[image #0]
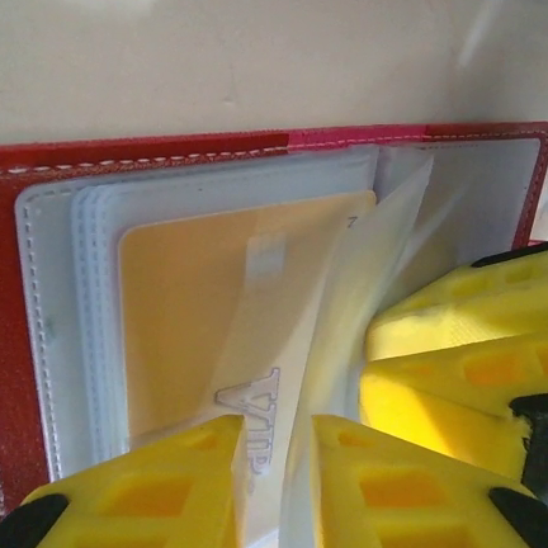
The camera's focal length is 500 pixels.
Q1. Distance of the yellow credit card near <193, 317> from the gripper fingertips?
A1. 30 mm

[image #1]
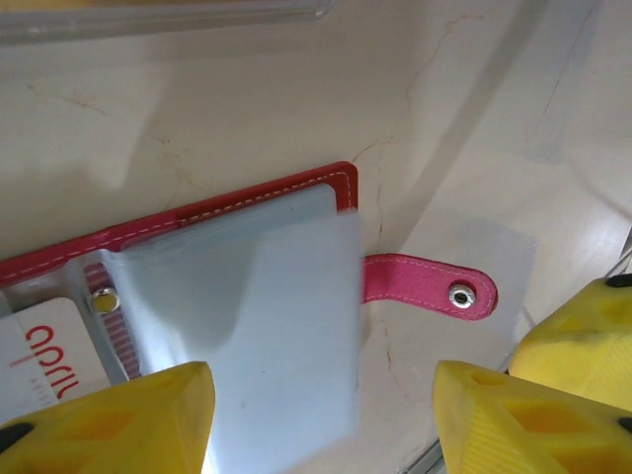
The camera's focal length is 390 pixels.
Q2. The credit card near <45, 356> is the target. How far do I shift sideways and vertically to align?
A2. Left 59 mm; up 14 mm

